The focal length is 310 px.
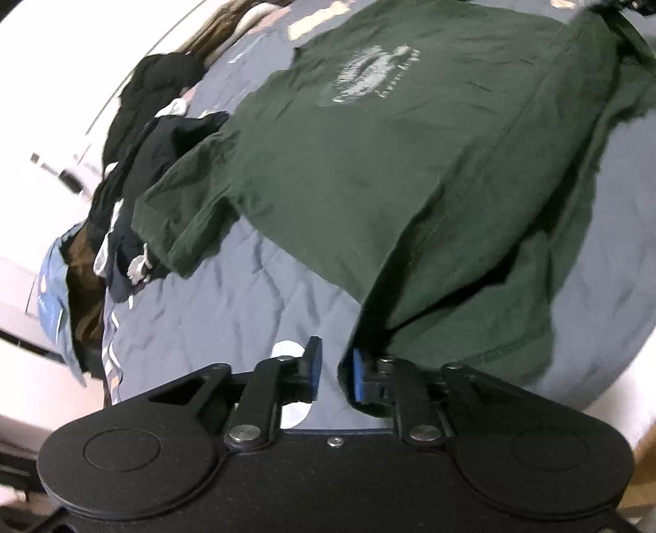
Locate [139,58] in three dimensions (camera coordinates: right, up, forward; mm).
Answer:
(-1066, 1151, 1101)

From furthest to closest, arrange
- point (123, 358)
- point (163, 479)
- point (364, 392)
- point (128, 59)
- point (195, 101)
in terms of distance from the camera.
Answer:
point (128, 59) > point (195, 101) > point (123, 358) > point (364, 392) > point (163, 479)

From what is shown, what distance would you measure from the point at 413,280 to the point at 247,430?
126mm

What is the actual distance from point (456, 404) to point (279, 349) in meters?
0.20

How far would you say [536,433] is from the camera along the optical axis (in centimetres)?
5.2

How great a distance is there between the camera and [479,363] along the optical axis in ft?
0.49

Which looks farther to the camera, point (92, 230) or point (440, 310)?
point (92, 230)

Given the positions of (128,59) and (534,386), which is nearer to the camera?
(534,386)

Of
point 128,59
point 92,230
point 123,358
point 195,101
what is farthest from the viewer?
point 128,59

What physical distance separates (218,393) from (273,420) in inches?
0.95

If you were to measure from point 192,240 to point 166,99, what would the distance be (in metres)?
1.13

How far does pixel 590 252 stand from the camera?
0.16 meters

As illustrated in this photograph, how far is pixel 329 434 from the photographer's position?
0.06 meters

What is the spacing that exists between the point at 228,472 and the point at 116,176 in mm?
670

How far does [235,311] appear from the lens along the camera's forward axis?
0.30 meters

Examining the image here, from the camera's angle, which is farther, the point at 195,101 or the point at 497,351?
the point at 195,101

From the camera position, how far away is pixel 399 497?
42 mm

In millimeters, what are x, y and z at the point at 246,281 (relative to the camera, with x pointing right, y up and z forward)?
(-94, -11, 313)

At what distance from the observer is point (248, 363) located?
26.5cm

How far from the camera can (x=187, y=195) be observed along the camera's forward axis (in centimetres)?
40.2

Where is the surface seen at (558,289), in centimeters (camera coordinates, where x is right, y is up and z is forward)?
(14.5, -1.2, 16.2)

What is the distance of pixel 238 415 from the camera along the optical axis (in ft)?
0.22

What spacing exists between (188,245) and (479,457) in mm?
394
